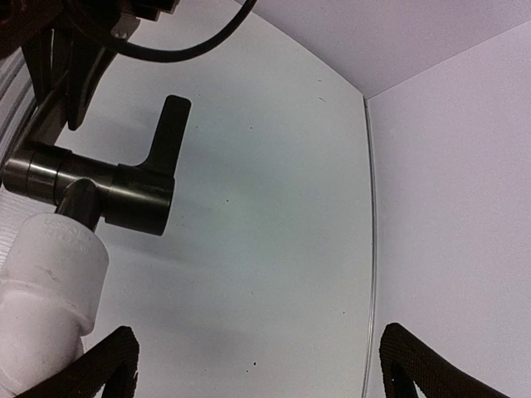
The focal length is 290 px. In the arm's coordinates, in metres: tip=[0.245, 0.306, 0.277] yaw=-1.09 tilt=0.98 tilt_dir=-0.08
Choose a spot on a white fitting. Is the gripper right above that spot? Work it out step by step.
White fitting: pixel (52, 274)
Where the gripper would land: (119, 300)
Error right in the picture ≈ -0.072 m
Error up in the picture ≈ 0.020 m
Picture right, in the arm's axes = (cos(yaw), sin(yaw)) = (cos(-1.09), sin(-1.09)) = (0.462, -0.887)
Picture up, in the arm's axes = (-sin(yaw), cos(yaw)) = (0.887, 0.462)
Move = error right × picture right + error up × picture up = -0.072 × (0.462, -0.887) + 0.020 × (0.887, 0.462) = (-0.016, 0.073) m
Goal = tip + move = (0.245, 0.306) + (-0.016, 0.073) = (0.229, 0.379) m
Distance to move = √((-0.016)² + 0.073²) = 0.075 m
Lined up (within 0.02 m)? 0.075 ≥ 0.02, so no
